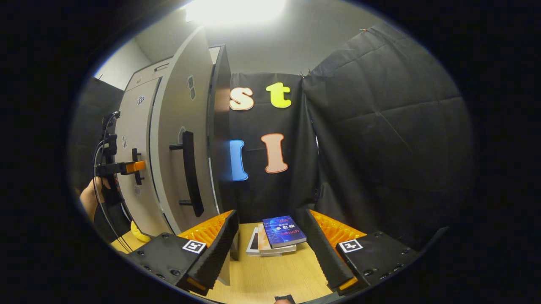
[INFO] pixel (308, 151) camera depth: 0.949 meters.
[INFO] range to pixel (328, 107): 0.747 meters.
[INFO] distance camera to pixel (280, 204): 0.939 meters.
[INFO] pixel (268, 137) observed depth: 0.933 meters.
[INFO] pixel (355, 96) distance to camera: 0.528 meters.
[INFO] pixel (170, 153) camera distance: 0.153 meters.
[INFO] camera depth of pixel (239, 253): 0.462 meters.
